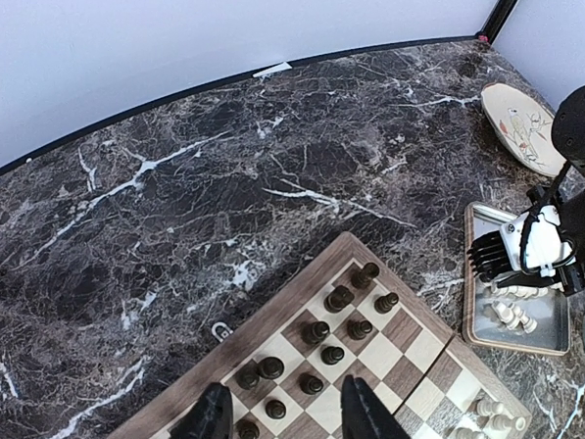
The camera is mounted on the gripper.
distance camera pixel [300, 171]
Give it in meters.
0.366 m or so.

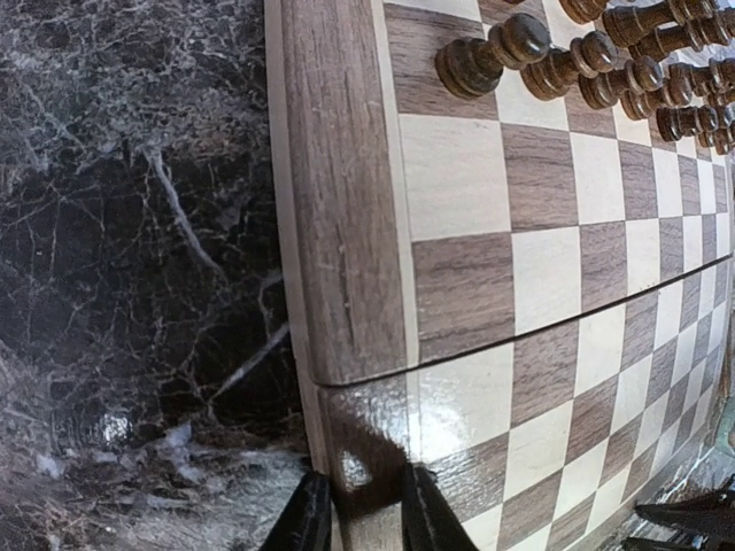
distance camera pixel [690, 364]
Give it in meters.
0.164 m or so.

